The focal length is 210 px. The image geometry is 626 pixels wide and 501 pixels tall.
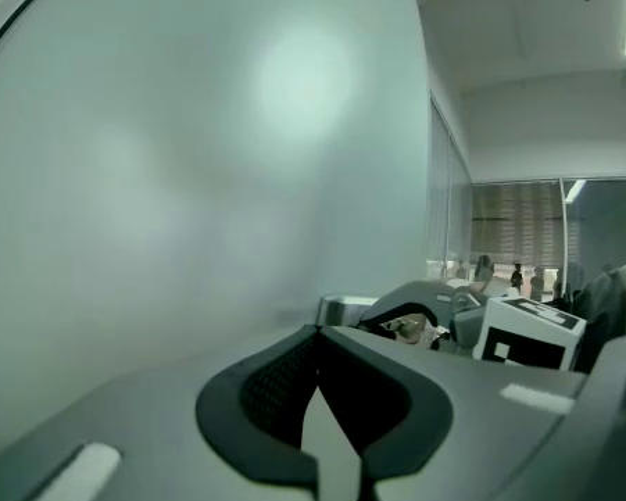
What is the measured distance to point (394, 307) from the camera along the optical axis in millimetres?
204

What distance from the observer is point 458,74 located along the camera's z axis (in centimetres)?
163.8

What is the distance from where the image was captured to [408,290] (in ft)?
0.64

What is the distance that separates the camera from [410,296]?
193 millimetres

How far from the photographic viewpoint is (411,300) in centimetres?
19.0

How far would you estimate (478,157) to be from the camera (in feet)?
6.54
